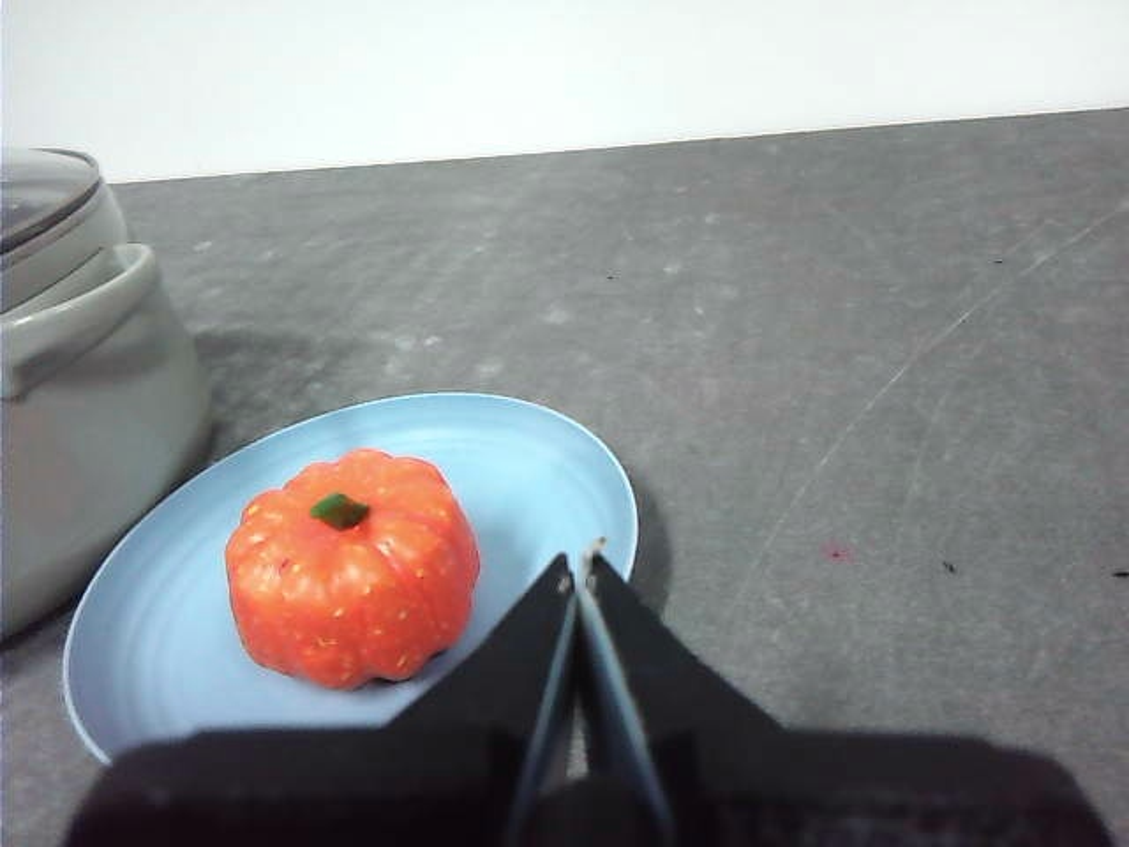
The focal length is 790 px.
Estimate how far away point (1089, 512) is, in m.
0.284
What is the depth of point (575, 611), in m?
0.108
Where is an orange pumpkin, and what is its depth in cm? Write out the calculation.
Pixel: (355, 556)
Opposite edges: (233, 613), (472, 533)
Size in pixels = sqrt((472 - 233)^2 + (613 - 533)^2) = 252 px
Real size: about 7.6 cm
Depth = focal length * real size / size in pixels = 790 * 7.6 / 252 = 23.8 cm
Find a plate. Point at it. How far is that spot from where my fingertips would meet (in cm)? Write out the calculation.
Where the fingertips would meet: at (578, 574), depth: about 13.4 cm
Plate: at (159, 669), depth: about 27.7 cm
Forward = object depth - fingertip depth = 27.7 - 13.4 = 14.3 cm
Right of the fingertips: about -14.5 cm
Down from the fingertips: about 6.0 cm
Total distance = sqrt(forward^2 + right^2 + down^2) = sqrt(14.3^2 + (-14.5)^2 + 6.0^2) = 21.2 cm
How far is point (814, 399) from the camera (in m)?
0.364
